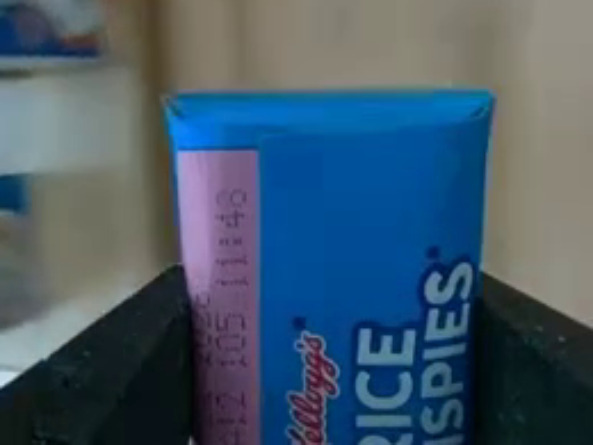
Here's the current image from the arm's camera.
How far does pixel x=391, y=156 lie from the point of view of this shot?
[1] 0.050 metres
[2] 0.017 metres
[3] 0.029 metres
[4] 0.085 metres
[4] 0.085 metres

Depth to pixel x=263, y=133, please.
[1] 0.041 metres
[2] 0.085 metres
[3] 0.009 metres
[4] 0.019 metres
[2] 0.085 metres

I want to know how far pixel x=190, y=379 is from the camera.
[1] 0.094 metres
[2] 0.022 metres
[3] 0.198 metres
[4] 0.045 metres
[1] 0.094 metres

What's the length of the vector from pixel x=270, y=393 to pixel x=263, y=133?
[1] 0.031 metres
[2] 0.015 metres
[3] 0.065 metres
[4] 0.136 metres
[1] 0.031 metres

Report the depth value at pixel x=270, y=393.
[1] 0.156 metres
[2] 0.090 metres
[2] 0.090 metres

